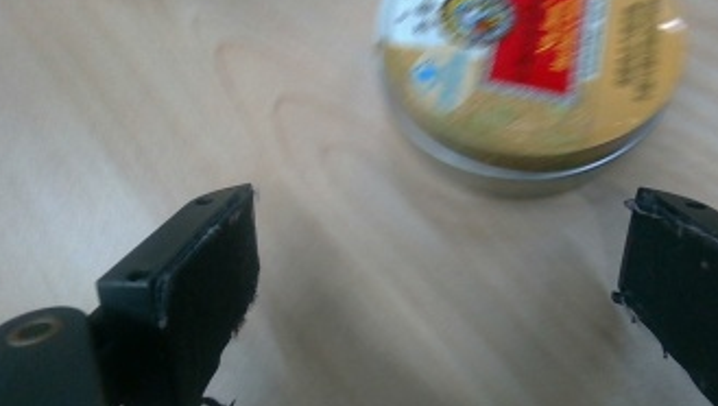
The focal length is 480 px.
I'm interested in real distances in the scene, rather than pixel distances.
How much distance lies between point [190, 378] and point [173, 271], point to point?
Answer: about 1.7 cm
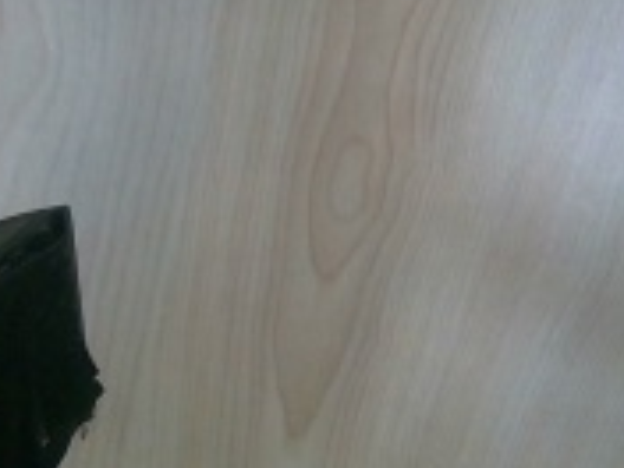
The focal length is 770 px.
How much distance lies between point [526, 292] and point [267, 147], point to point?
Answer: about 8.9 cm
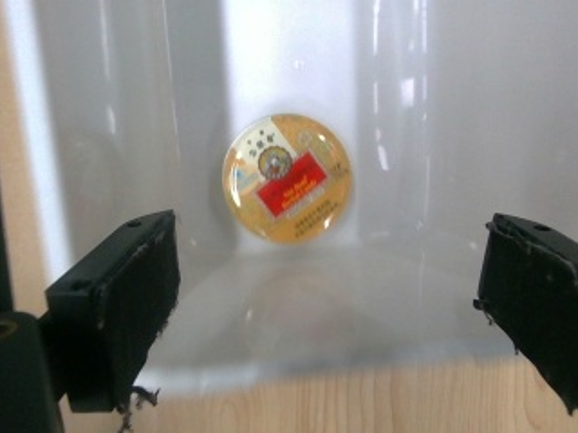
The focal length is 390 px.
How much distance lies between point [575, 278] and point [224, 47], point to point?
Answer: about 21.0 cm
